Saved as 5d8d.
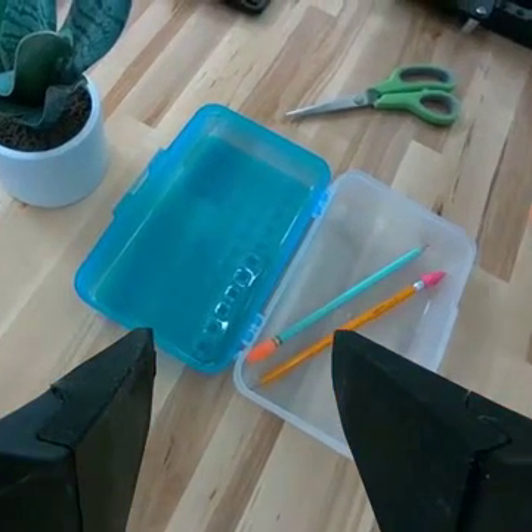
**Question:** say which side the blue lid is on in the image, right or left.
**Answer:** Left

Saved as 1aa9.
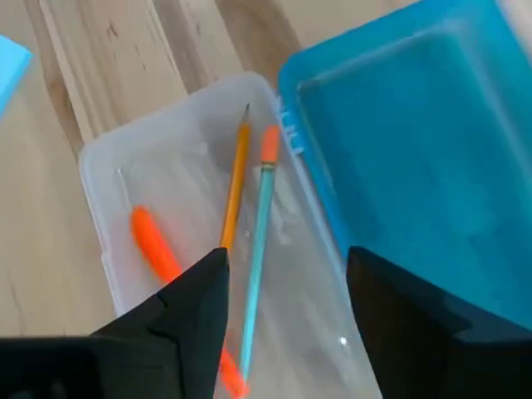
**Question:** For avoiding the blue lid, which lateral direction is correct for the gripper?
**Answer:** Left

